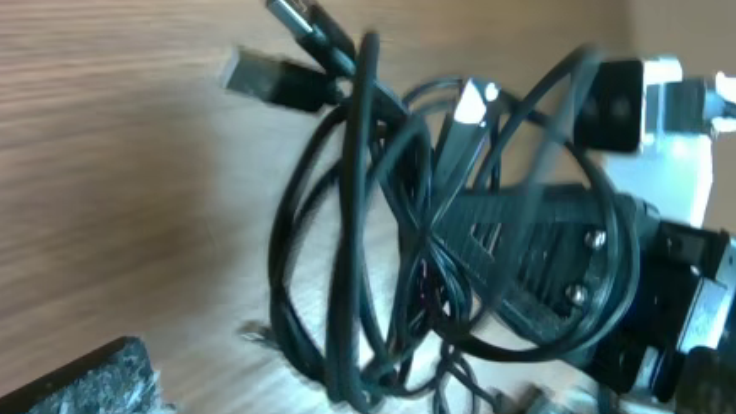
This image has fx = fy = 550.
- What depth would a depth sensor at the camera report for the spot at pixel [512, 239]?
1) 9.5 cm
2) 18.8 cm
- 2
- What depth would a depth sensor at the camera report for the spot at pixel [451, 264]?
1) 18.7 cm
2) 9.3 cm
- 1
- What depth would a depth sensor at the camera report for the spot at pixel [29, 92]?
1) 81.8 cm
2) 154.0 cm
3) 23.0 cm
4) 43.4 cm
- 3
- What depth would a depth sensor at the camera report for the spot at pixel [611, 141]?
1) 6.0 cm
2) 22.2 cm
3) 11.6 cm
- 2
